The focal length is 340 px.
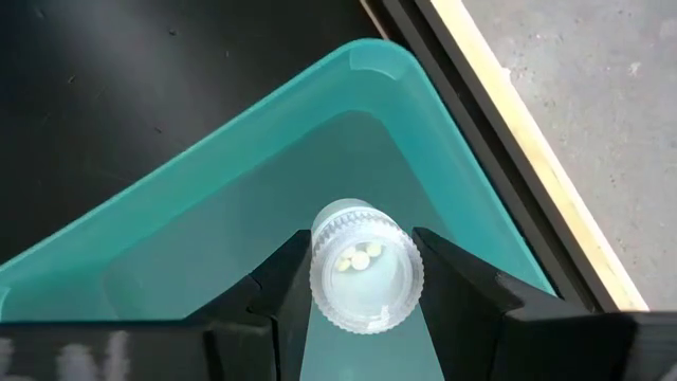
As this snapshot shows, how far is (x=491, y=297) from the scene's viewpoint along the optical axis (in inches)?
2.51

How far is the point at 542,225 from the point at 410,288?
0.109 meters

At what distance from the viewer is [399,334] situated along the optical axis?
0.593 feet

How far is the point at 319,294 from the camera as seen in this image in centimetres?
9.2

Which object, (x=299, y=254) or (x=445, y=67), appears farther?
(x=445, y=67)

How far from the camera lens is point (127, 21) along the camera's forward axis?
0.585 ft

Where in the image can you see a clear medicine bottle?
[366, 277]

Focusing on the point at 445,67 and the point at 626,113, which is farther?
the point at 626,113

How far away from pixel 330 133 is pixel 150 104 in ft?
0.315

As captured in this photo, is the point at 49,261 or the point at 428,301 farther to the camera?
the point at 49,261

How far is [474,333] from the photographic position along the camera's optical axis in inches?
2.69

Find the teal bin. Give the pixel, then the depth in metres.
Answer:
[254, 201], 0.179 metres

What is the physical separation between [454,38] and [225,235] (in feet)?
0.491

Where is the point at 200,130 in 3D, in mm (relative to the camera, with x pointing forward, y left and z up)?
(180, 71, 30)

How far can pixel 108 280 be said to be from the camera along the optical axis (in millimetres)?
180

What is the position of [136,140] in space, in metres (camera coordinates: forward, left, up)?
(0.180, 0.105, 0.026)

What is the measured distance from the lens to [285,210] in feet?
0.588

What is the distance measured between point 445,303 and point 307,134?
4.64 inches

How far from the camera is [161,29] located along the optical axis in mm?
178
